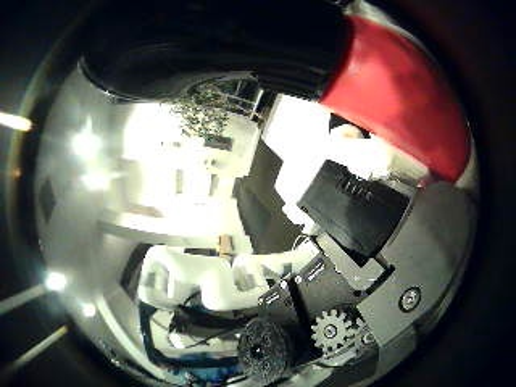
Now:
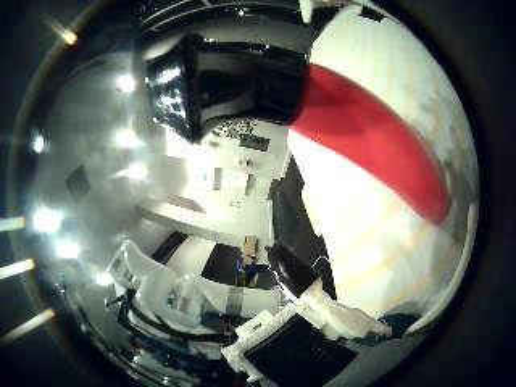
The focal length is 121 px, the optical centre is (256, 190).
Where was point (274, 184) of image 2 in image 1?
[238, 183]
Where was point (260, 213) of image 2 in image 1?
[226, 212]
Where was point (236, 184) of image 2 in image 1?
[198, 186]
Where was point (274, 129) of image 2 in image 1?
[239, 130]
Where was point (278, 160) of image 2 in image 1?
[241, 159]
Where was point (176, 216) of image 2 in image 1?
[141, 226]
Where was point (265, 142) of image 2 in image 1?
[229, 142]
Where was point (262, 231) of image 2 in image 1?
[231, 229]
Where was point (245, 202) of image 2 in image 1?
[210, 203]
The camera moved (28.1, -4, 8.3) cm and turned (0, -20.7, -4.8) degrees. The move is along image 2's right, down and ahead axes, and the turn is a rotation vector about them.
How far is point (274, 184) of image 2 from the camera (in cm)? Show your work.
Same point in image 1: (238, 183)
Lens distortion: small
Without the rotation = (238, 183) rotated by (0, 20.7, 4.8) degrees = (283, 183)
Disparity in x = 283 - 274 = 9 px, too small to triangulate
Depth by eye: about 377.4 cm
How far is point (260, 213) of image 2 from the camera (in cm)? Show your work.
Same point in image 1: (226, 212)
Lens distortion: small
Without the rotation = (226, 212) rotated by (0, 20.7, 4.8) degrees = (269, 211)
Disparity in x = 269 - 260 = 9 px, too small to triangulate
Depth by eye: about 386.5 cm
